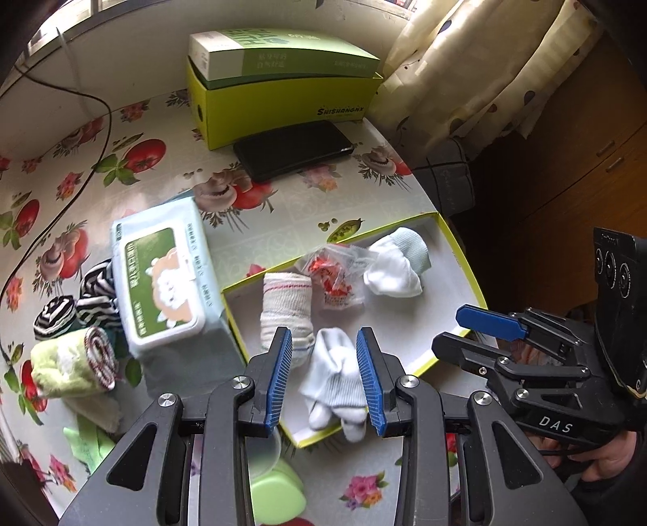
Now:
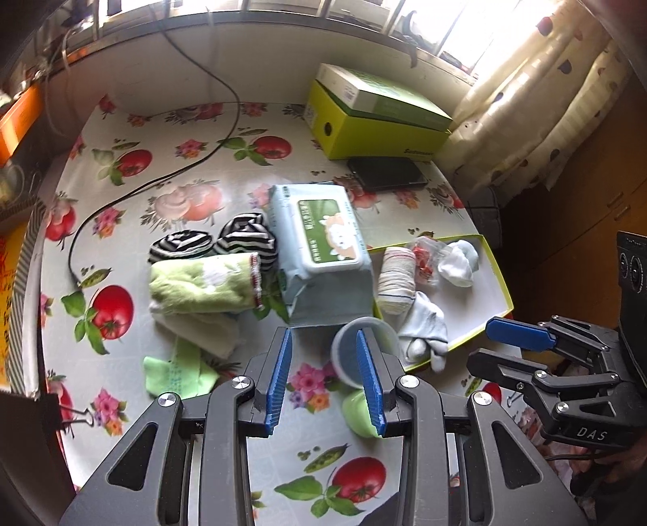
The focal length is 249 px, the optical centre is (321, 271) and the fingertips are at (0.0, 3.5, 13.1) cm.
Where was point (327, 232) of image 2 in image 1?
[154, 285]
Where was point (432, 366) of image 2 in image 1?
[346, 436]
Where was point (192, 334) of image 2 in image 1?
[83, 410]
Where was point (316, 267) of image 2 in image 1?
[142, 343]
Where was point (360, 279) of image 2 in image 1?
[209, 343]
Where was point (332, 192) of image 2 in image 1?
[173, 215]
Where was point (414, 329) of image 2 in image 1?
[315, 389]
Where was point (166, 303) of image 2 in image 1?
[45, 392]
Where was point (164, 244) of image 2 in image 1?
[40, 320]
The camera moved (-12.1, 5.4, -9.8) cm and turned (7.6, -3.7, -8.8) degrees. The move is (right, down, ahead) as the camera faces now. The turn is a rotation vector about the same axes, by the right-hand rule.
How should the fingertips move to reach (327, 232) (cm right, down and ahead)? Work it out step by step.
In image 1: (154, 285)
Lens distortion: too large to triangulate
Depth ≈ 25.8 cm
Right of the camera = (x - centre x) · depth / focal length = (327 - 321) · 25.8 / 249 = 0.6 cm
Down from the camera = (y - centre y) · depth / focal length = (232 - 271) · 25.8 / 249 = -4.0 cm
Offset = (right, down, depth) - fingertips = (0.6, -4.0, 25.8) - (0.0, 3.5, 13.1) = (0.6, -7.5, 12.7) cm
Between the fingers? no
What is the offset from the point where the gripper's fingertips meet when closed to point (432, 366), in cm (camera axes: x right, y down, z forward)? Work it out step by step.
In image 1: (346, 436)
Lens distortion: too large to triangulate
Depth ≈ 25.4 cm
Right of the camera ≈ 12.9 cm
Down from the camera ≈ 11.0 cm
Offset = (right, down, depth) - fingertips = (12.9, 11.0, 25.4) - (0.0, 3.5, 13.1) = (12.9, 7.5, 12.3) cm
Between the fingers? no
